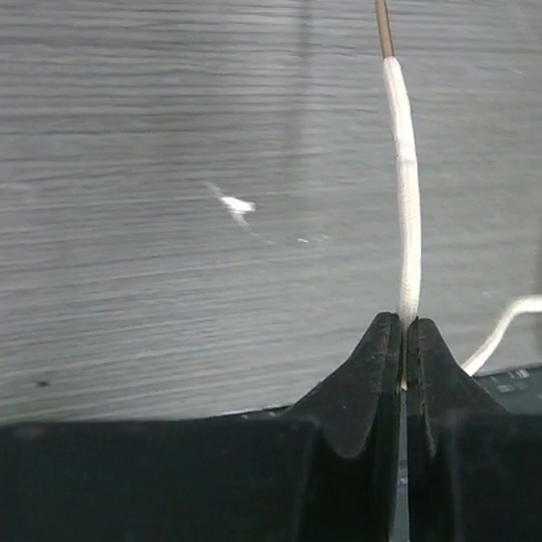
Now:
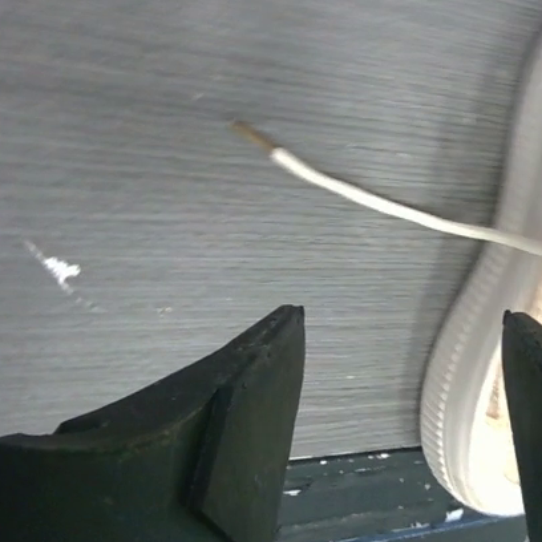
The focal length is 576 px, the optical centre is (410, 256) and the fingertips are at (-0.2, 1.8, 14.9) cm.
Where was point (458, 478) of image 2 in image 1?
out of view
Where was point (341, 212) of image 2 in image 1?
[466, 132]
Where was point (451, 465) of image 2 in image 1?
out of view
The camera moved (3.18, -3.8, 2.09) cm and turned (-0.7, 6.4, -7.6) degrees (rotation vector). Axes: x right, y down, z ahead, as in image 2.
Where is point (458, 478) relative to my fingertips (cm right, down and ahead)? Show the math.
In image 1: out of view, so can't triangulate
Estimated depth ≈ 26.6 cm
Right of the camera = (x - centre x) × depth / focal length = (458 - 410) × 26.6 / 576 = 2.2 cm
Down from the camera = (y - centre y) × depth / focal length = (478 - 256) × 26.6 / 576 = 10.3 cm
From the fingertips = (right, down, depth) - fingertips = (2.2, 10.3, 26.6) - (-0.2, 1.8, 14.9) = (2.4, 8.5, 11.7) cm
Between the fingers? no
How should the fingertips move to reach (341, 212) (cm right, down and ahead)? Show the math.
In image 1: (466, 132)
Lens distortion: small
Corrected for the turn = (466, 132) rotated by (0.7, -6.4, 7.6) degrees = (418, 130)
Parallax in y = 130 - 212 = -82 px
Pixels from centre = 130 - 256 = -126 px
Depth = (focal length × move down - pixels from centre × move ahead) / parallax = (576 × (-3.8) - (-126) × 2.09) / (-82) = (-2188.8 - (-263.34)) / (-82) = -1925.46 / (-82) = 23.5 cm
Right of the camera = (x - centre x) × depth / focal length = (341 - 410) × 23.5 / 576 = -2.8 cm
Down from the camera = (y - centre y) × depth / focal length = (212 - 256) × 23.5 / 576 = -1.8 cm
From the fingertips = (right, down, depth) - fingertips = (-2.8, -1.8, 23.5) - (-0.2, 1.8, 14.9) = (-2.6, -3.6, 8.6) cm
Between the fingers? no
